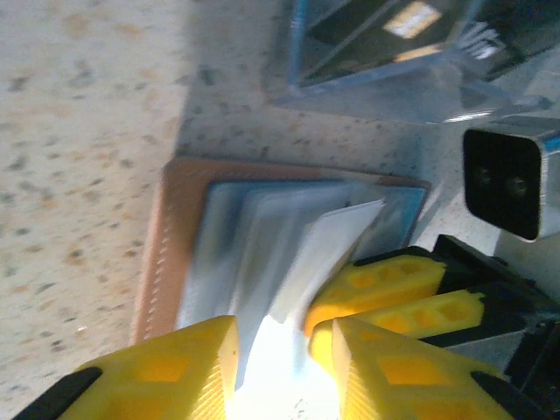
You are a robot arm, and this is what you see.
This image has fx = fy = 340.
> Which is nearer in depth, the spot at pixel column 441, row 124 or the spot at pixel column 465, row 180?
I'd say the spot at pixel column 465, row 180.
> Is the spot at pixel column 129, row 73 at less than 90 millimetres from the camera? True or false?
true
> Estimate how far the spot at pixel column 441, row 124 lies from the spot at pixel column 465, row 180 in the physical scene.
roughly 39 millimetres
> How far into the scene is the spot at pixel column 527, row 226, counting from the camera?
Approximately 128 millimetres.
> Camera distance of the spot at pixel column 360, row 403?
Around 63 millimetres.
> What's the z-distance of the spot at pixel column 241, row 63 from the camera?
Depth: 86 millimetres.
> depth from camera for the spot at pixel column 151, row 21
Approximately 68 millimetres.
